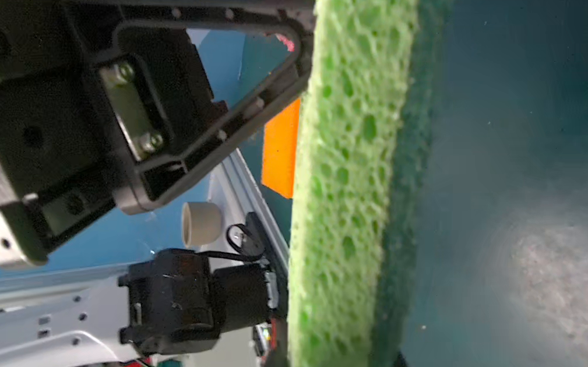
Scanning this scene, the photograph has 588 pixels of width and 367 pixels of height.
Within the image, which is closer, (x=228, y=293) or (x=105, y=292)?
(x=105, y=292)

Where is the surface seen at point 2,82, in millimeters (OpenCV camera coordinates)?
(-68, -23, 96)

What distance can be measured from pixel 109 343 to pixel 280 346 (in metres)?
0.33

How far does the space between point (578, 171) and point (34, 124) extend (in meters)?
0.20

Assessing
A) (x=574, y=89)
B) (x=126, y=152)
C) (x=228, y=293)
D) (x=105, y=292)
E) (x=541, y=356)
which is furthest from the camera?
(x=228, y=293)

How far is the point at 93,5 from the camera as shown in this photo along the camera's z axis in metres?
0.10

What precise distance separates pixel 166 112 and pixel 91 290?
1.090 feet

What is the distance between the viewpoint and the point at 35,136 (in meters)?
0.11

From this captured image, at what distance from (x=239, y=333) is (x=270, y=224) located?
19.6 cm

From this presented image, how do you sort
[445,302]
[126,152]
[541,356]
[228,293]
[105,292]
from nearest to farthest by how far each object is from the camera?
[126,152] → [541,356] → [445,302] → [105,292] → [228,293]

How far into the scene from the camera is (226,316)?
0.42 metres

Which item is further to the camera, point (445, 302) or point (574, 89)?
point (445, 302)

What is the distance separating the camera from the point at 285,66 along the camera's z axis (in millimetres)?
104

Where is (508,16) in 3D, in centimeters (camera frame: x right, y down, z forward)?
(11.2, -8.2, 18.9)

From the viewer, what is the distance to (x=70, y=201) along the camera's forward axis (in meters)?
0.12

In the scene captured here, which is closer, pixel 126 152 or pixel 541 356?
pixel 126 152

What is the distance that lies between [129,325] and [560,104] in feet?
1.22

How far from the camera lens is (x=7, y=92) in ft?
0.33

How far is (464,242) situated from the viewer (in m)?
0.22

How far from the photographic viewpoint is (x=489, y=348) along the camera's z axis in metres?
0.21

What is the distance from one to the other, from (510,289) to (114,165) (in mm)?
191

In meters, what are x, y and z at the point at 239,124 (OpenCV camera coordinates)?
(-0.015, -0.017, 0.115)

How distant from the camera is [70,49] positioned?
107 millimetres
